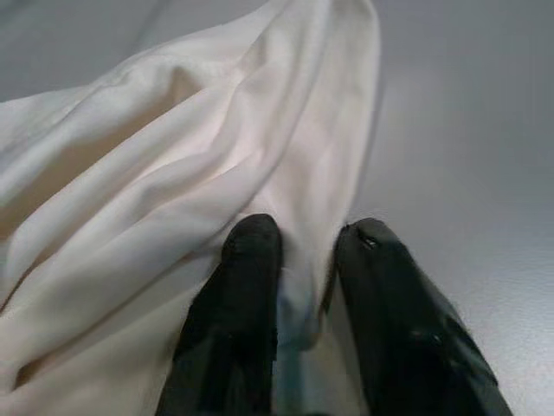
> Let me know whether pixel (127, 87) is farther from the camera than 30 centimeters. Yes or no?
No.
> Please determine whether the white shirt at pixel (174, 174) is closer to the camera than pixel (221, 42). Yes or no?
Yes.
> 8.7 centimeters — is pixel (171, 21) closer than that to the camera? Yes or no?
No.
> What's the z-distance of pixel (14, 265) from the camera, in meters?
0.098 meters.
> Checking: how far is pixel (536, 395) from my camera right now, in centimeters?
8.2 centimeters.
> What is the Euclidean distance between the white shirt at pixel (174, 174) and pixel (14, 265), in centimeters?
5.1 centimeters.
